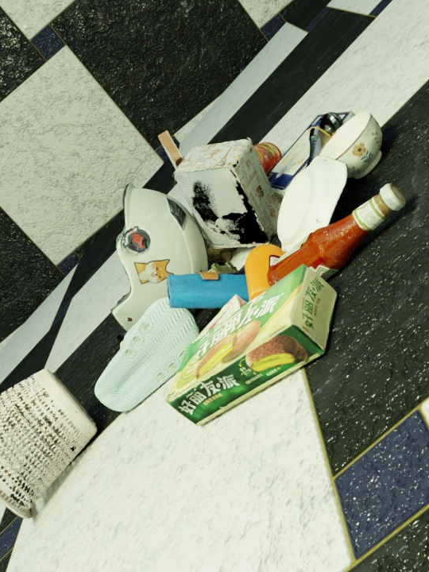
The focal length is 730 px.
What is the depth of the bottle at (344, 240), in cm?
93.6
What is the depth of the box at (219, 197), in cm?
130.2
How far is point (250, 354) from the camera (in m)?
0.893
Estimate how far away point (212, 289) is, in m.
1.108
